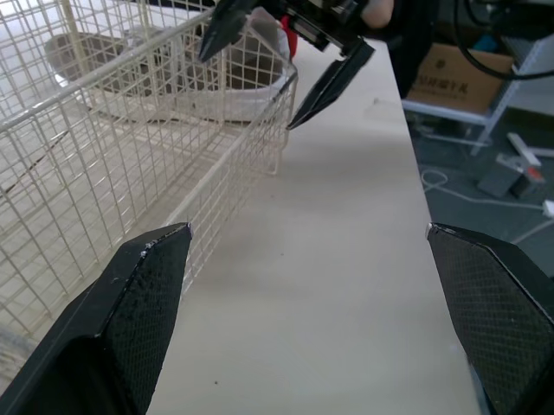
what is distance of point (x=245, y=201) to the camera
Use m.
0.310 m from the camera.
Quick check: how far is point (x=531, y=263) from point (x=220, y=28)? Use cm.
21.3 cm or so.
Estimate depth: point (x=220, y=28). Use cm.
I'd say 21.7 cm.
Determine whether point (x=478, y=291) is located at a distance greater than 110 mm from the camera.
No.
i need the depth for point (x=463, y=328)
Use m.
Looks like 0.081 m.
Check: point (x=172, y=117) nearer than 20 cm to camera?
No.
